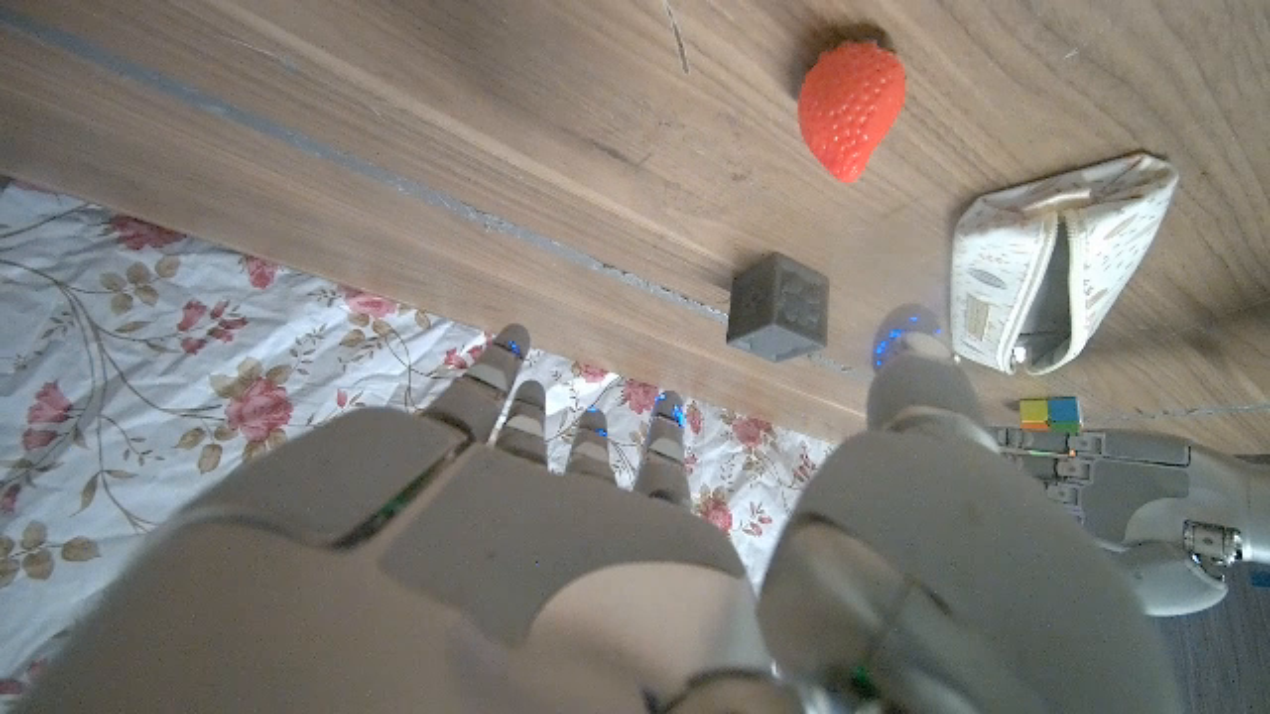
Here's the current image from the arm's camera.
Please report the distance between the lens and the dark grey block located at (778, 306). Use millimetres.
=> It's roughly 311 millimetres from the lens.
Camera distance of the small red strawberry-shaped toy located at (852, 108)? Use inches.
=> That's 6.6 inches.
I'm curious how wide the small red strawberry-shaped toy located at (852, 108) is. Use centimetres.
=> 3.8 centimetres, roughly.
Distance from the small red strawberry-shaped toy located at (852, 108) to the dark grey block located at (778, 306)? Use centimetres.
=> Just about 15.1 centimetres.
